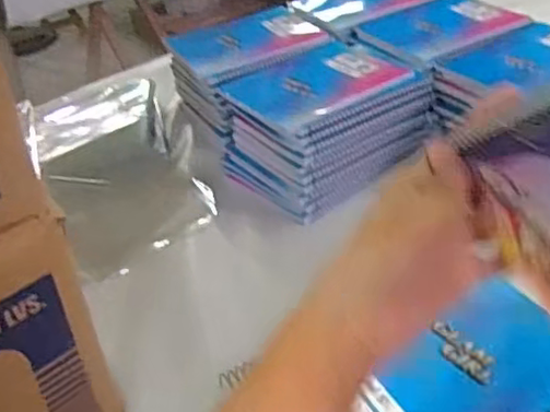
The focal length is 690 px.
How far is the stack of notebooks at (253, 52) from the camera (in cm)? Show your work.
Edge pixels: (190, 114), (298, 14)
Actual size: about 21.3 cm
Size in pixels = sqrt((298 - 190)^2 + (114 - 14)^2) = 147 px
Depth = focal length * actual size / size in pixels = 690 * 21.3 / 147 = 100.0 cm
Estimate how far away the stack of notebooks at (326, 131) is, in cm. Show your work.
Edge pixels: (230, 127), (434, 125)
Actual size: about 25.7 cm
Size in pixels = sqrt((434 - 230)^2 + (127 - 125)^2) = 204 px
Depth = focal length * actual size / size in pixels = 690 * 25.7 / 204 = 86.9 cm
